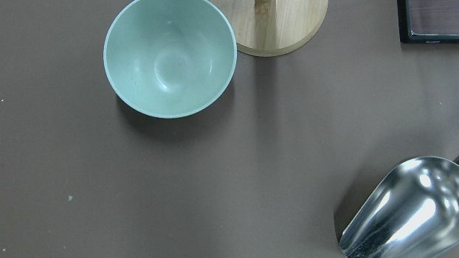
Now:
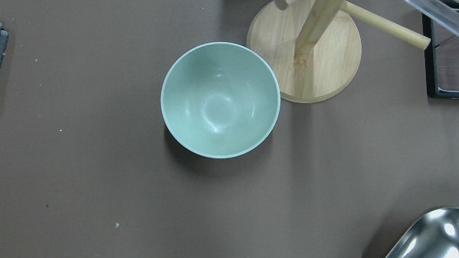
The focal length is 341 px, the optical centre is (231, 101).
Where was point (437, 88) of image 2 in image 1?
[411, 32]
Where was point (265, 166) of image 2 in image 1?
[228, 127]
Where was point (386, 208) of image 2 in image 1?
[358, 163]
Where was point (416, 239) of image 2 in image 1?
[390, 192]
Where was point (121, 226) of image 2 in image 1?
[74, 199]
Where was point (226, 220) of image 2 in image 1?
[188, 186]
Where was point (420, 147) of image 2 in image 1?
[393, 97]
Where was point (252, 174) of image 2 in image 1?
[214, 135]
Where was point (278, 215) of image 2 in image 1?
[244, 177]
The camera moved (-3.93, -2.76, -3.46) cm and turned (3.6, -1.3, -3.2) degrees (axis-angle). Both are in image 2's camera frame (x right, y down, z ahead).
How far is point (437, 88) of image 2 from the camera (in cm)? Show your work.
Match in image 1: (411, 32)
Lens distortion: small
With the camera's turn undone = (411, 32) rotated by (-3.6, 1.3, 3.2) degrees = (422, 64)
Disparity in y = 64 - 88 = -24 px
Pixels from centre = 64 - 101 = -37 px
Depth = (focal length * move down - pixels from centre * move ahead) / disparity = (341 * (-2.76) - (-37) * (-3.46)) / (-24) = (-941.16 - 128.02) / (-24) = -1069.18 / (-24) = 44.5 cm
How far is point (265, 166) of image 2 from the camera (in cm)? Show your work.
Match in image 1: (228, 127)
Lens distortion: small
With the camera's turn undone = (228, 127) rotated by (-3.6, 1.3, 3.2) degrees = (234, 149)
Disparity in x = 234 - 265 = -31 px
Pixels from centre = 234 - 231 = 3 px
Depth = (focal length * move right - pixels from centre * move ahead) / disparity = (341 * (-3.93) - 3 * (-3.46)) / (-31) = (-1340.13 - (-10.38)) / (-31) = -1329.75 / (-31) = 42.9 cm
